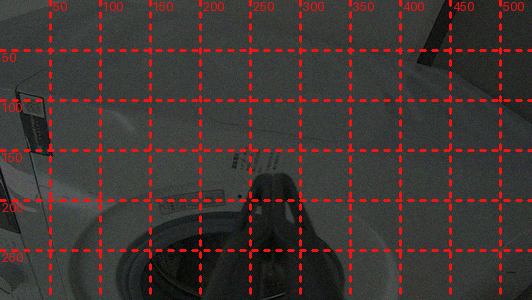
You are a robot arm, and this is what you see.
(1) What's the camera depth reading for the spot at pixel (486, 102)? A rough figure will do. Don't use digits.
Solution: sixty-four centimetres
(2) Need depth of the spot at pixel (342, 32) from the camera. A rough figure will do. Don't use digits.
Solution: eighty-nine centimetres
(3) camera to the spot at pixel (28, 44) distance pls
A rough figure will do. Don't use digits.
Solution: thirty-eight centimetres
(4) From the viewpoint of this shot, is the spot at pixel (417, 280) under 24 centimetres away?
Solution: nope
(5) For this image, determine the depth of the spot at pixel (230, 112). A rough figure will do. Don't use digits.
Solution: thirty-four centimetres
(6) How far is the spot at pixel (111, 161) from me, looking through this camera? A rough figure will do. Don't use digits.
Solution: thirty-three centimetres
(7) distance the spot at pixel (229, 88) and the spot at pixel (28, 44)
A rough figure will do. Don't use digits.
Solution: twenty-four centimetres
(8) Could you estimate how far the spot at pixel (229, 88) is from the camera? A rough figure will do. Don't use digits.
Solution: thirty-nine centimetres
